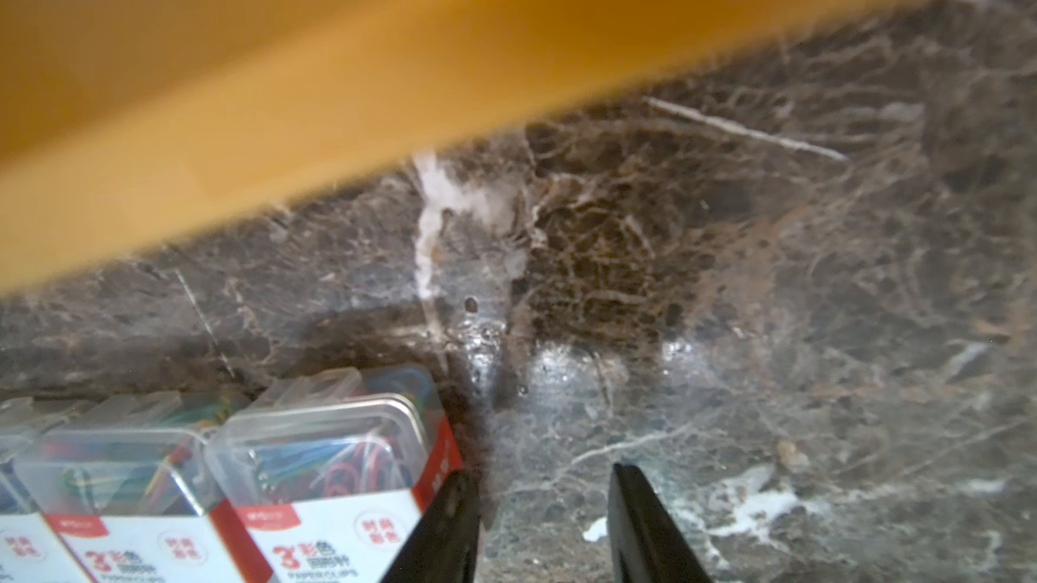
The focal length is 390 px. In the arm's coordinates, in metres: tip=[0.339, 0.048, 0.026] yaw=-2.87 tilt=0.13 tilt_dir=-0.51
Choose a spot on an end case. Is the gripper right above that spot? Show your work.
End case: at (323, 462)
Spot straight below the gripper: (552, 434)
Gap right in the image ≈ -0.052 m
Gap up in the image ≈ 0.007 m (measured parallel to the ground, though from here the point appears below the landing spot)
Image right, in the arm's axes = (cos(yaw), sin(yaw)) = (cos(-2.87), sin(-2.87)) = (-0.963, -0.268)
Image up, in the arm's axes = (-sin(yaw), cos(yaw)) = (0.268, -0.963)
Move = gap right * image right + gap up * image up = -0.052 * (-0.963, -0.268) + 0.007 * (0.268, -0.963) = (0.052, 0.007) m
Target = tip + move = (0.339, 0.048) + (0.052, 0.007) = (0.391, 0.055) m
Distance to move = sqrt(0.052^2 + 0.007^2) = 0.052 m
Lined up (within 0.02 m)? 0.052 >= 0.02, so no
